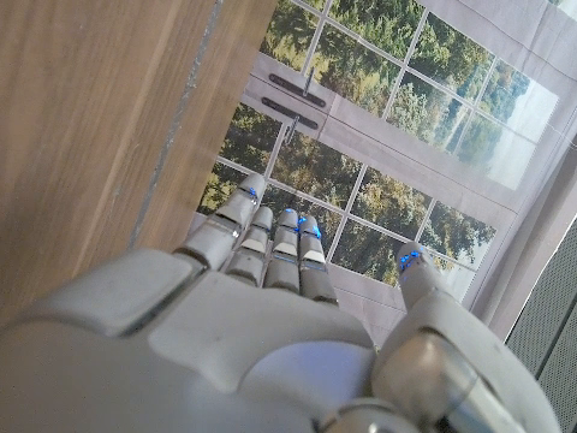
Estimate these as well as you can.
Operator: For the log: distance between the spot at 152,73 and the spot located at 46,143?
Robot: 10.3 cm.
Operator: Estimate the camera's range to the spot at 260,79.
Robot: 57.2 cm.
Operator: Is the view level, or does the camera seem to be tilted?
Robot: The camera seems tilted, as the window panes run diagonally across the view.
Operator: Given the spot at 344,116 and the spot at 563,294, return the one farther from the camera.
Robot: The spot at 563,294.
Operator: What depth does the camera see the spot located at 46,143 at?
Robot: 17.7 cm.
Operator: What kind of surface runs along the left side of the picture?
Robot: It is a brown surface with a wood grain look.
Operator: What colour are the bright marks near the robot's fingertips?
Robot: They are bright blue.
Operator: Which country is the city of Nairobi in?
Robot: Kenya
